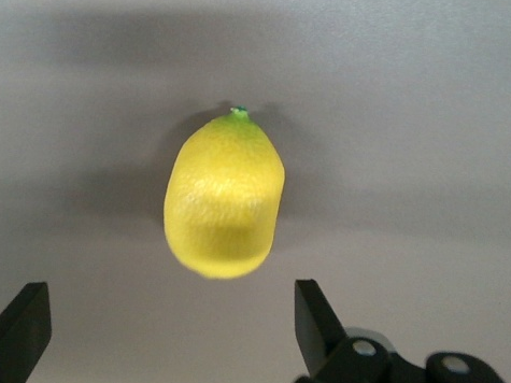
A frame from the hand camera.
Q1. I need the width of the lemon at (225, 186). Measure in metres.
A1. The lemon at (225, 186): about 0.057 m.

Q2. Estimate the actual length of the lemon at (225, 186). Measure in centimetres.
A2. 9.2 cm.

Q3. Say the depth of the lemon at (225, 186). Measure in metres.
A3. 0.197 m.

